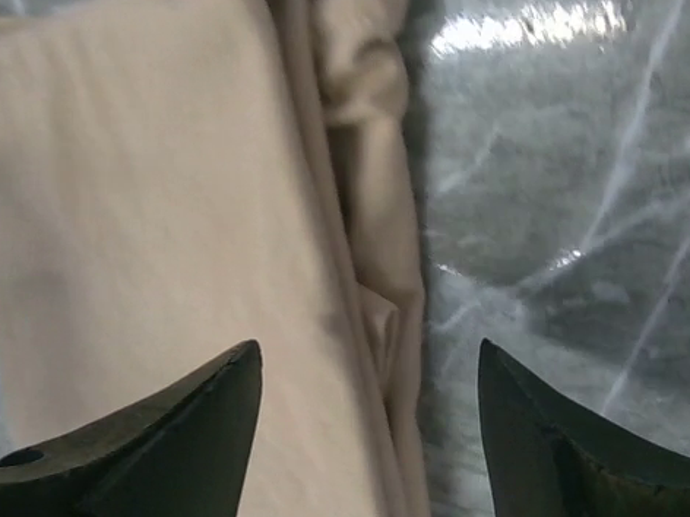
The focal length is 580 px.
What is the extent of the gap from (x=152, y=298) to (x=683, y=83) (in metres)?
0.18

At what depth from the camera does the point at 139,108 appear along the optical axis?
7.21 inches

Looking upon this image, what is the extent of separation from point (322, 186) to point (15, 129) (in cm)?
14.8

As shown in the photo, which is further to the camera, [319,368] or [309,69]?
[319,368]

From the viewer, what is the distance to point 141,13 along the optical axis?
0.17 m

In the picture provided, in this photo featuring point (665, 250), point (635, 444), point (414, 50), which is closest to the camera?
point (635, 444)

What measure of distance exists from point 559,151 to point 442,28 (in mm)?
42

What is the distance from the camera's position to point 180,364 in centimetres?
21.9

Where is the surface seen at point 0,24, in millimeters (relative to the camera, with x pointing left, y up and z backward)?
(138, 94, -244)

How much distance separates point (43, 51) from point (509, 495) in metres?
0.20

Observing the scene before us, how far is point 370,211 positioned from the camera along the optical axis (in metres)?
0.16

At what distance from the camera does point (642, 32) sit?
11.8 cm

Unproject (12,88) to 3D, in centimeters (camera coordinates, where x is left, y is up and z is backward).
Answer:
(12.3, 6.3, -22.3)

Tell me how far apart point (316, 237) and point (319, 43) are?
49 mm

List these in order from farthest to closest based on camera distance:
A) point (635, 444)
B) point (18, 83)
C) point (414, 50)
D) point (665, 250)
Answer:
point (18, 83) → point (414, 50) → point (665, 250) → point (635, 444)

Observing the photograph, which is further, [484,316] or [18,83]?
[18,83]

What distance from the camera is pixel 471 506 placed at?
0.622 feet

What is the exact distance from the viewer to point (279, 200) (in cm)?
15.6

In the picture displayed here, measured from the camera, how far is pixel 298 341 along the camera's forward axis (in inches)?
6.70

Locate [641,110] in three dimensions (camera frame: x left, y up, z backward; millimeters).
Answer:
(-65, 33, -122)

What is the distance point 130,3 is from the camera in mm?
168

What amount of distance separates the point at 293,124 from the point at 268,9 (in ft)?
0.09

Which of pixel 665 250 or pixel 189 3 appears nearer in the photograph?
pixel 665 250
